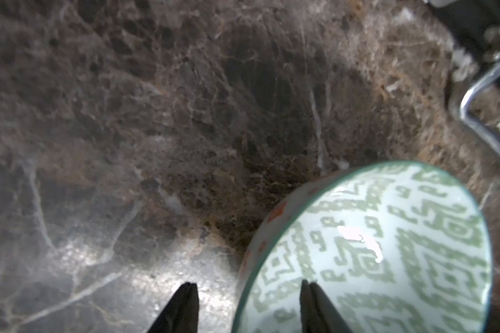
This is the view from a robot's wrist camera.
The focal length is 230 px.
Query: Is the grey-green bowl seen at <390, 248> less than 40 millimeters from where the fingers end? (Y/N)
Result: N.
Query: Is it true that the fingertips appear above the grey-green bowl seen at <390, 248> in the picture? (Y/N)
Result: N.
